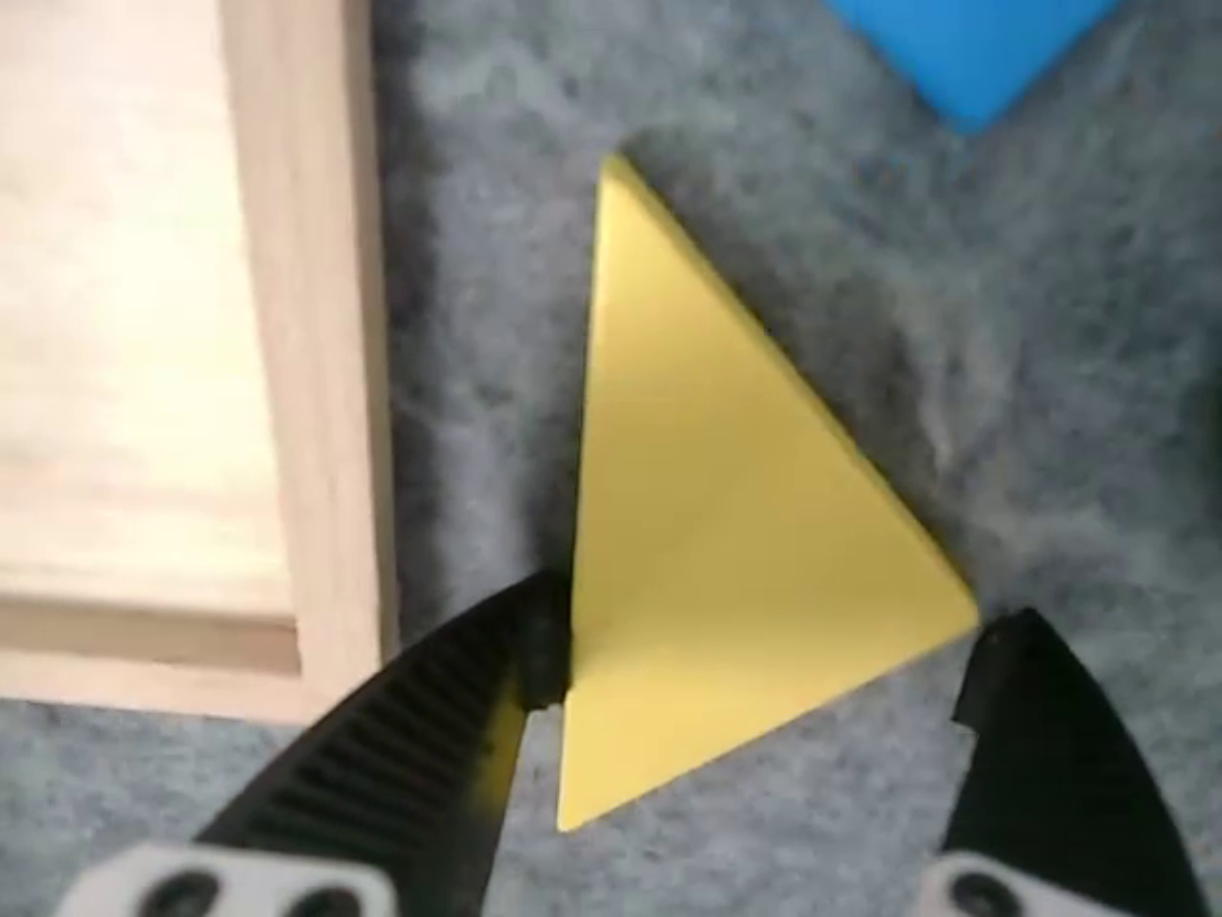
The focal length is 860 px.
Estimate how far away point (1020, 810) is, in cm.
8.3
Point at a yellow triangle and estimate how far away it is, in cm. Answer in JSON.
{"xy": [757, 574], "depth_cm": 10.4}
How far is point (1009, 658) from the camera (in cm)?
10.4
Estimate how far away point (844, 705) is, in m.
0.125
